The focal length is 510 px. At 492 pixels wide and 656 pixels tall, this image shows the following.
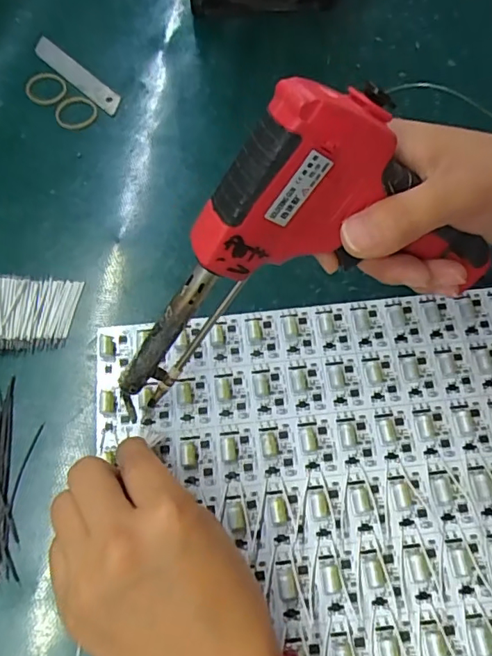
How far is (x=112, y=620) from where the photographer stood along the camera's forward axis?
0.642 feet

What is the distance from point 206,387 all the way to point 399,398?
0.115 metres

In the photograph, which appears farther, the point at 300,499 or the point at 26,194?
the point at 26,194

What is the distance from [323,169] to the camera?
7.91 inches

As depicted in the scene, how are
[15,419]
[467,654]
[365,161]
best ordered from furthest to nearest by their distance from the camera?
[15,419] → [467,654] → [365,161]

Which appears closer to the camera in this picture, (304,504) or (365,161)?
(365,161)

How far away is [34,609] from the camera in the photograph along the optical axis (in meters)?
0.259

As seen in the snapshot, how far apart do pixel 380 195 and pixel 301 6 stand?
304 millimetres

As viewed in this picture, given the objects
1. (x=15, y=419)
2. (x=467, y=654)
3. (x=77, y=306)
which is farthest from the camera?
(x=77, y=306)

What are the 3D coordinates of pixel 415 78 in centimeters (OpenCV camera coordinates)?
(13.7, -20.1, 41.0)

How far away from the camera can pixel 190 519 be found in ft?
0.684

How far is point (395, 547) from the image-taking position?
0.886 feet

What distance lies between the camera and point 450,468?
286mm

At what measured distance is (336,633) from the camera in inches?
10.02

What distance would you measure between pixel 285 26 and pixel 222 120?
0.113m

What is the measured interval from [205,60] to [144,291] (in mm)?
209

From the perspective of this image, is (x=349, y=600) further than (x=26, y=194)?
No

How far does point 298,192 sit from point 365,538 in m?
0.184

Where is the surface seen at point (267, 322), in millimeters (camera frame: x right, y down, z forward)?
(14, -4, 322)

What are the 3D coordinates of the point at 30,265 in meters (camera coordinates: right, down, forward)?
(-0.141, -0.041, 0.334)

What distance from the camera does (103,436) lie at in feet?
0.963

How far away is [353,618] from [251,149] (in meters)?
0.230

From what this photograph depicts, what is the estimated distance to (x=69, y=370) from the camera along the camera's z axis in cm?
30.8
